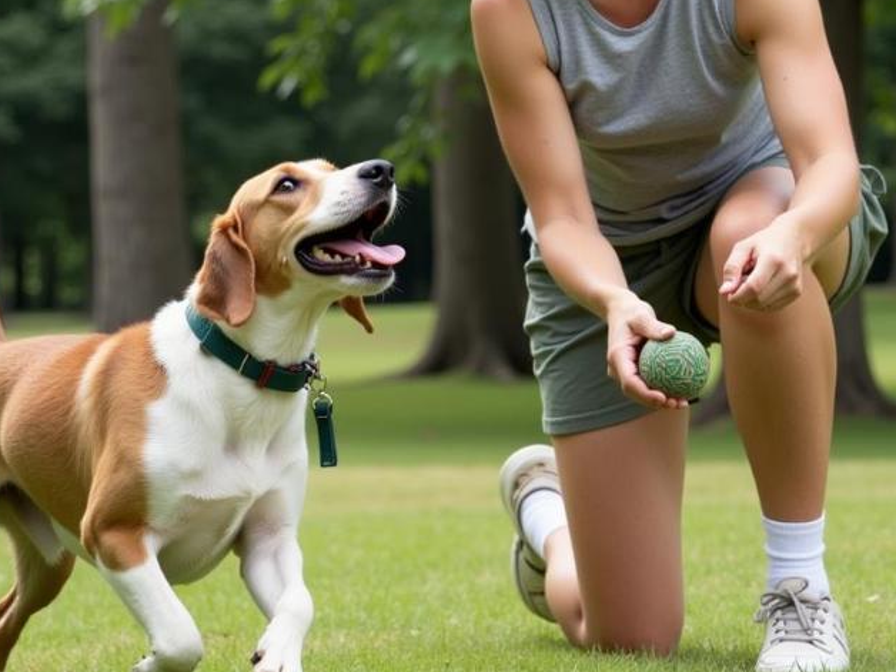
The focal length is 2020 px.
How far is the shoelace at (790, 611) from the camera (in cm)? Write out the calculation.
Edge pixels: (757, 611), (835, 611)
Physical size: about 19.3 cm
Size in the image = 835 - 757 = 78 px
Depth = focal length * physical size / size in the image = 2020 * 19.3 / 78 = 499.8 cm
